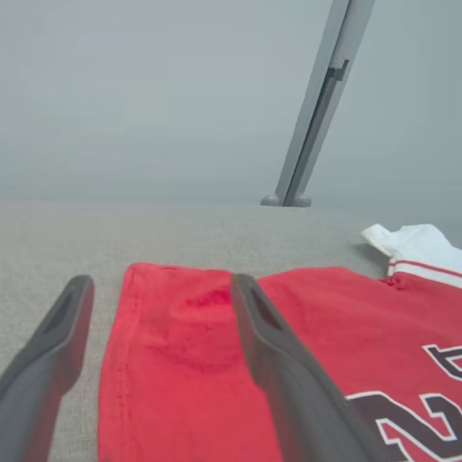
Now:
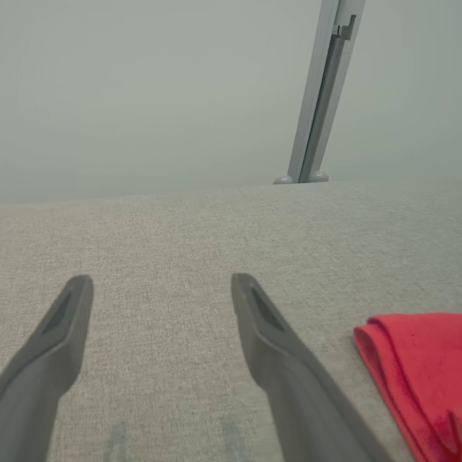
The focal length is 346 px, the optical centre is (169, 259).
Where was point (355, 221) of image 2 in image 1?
[320, 246]
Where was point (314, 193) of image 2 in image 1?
[292, 217]
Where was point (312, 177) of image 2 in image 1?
[297, 199]
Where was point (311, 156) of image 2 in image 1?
[297, 180]
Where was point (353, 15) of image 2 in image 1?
[346, 60]
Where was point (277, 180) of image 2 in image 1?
[264, 199]
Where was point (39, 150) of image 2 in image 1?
[51, 148]
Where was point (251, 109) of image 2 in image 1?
[248, 132]
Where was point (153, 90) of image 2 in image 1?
[161, 106]
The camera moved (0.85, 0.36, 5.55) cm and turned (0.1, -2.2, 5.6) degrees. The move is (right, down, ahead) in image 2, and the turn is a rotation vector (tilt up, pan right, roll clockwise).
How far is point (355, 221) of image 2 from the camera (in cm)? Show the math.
Same point in image 1: (320, 246)
Lens distortion: small
Without the rotation = (320, 246) rotated by (-0.1, 2.2, -5.6) degrees = (334, 231)
Shift in x = 334 − 355 = -21 px
Pixels from centre = 334 − 169 = 165 px
Depth = (focal length × move right − pixels from centre × move ahead) ÷ shift = (346 × 0.85 − 165 × 5.55) ÷ (-21) = (294.1 − 915.75) ÷ (-21) = -621.65 ÷ (-21) = 29.6 cm
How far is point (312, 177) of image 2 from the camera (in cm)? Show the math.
Same point in image 1: (297, 199)
Lens distortion: small
Without the rotation = (297, 199) rotated by (-0.1, 2.2, -5.6) degrees = (306, 186)
Shift in y = 186 − 177 = 9 px, too small to triangulate
Depth by eye ≈ 68.1 cm
